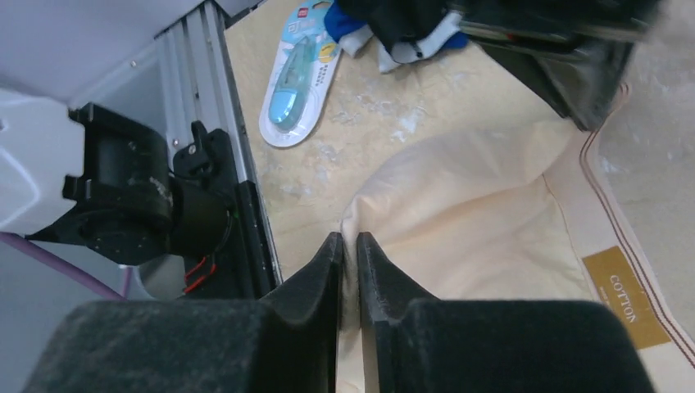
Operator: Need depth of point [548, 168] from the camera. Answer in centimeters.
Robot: 23
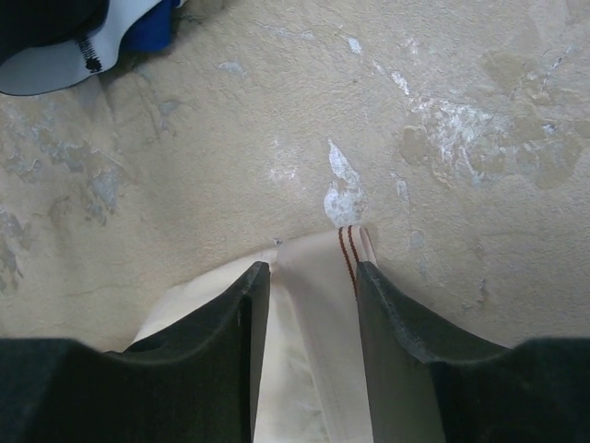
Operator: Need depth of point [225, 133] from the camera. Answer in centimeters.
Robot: 17
